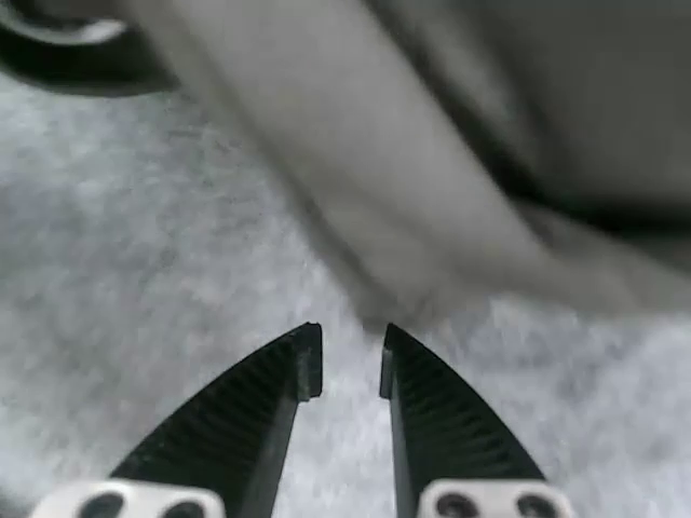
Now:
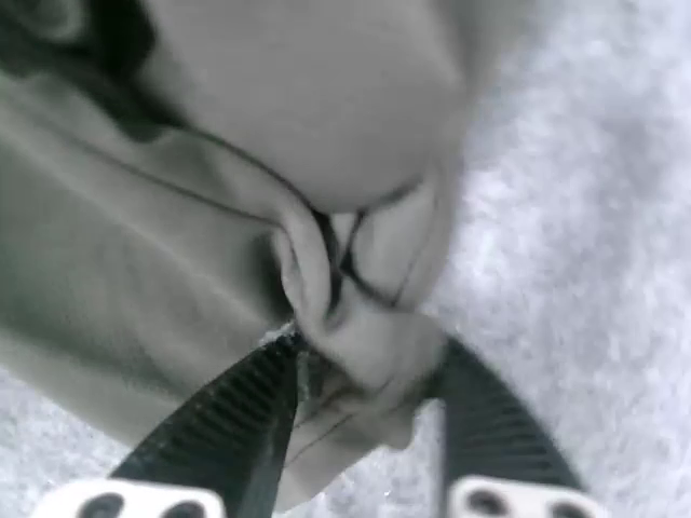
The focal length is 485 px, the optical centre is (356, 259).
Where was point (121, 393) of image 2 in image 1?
hidden
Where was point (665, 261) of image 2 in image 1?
out of view
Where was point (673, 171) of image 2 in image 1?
out of view
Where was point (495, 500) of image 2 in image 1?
on the gripper
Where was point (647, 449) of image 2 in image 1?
out of view
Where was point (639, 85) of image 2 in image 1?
out of view
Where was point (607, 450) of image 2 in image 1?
out of view
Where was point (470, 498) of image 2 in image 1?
on the gripper
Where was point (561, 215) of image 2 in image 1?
out of view
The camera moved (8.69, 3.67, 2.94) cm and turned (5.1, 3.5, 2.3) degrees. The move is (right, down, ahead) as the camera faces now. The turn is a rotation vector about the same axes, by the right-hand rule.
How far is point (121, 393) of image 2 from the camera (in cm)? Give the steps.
Match in image 1: hidden, so can't triangulate
Depth ≈ 13.8 cm
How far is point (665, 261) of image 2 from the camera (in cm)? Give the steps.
Match in image 1: out of view, so can't triangulate
Depth ≈ 13.4 cm
